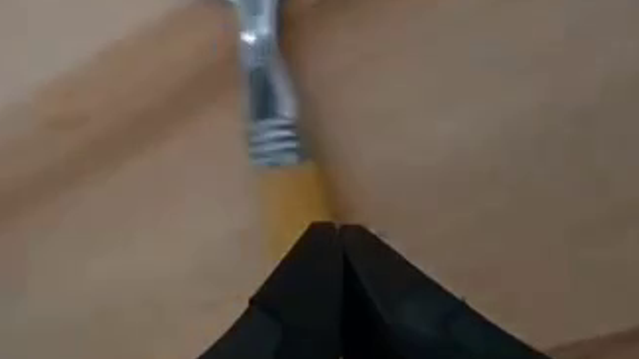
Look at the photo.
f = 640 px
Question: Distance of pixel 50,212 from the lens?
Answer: 6.7 in.

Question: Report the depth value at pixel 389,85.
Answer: 5.4 in.

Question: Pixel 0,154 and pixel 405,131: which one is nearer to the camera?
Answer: Pixel 405,131.

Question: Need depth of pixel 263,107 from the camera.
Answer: 5.5 in.

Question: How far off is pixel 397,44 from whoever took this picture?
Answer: 5.3 in.

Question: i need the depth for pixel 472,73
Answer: 5.2 in.

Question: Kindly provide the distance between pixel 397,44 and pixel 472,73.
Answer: 0.7 in.

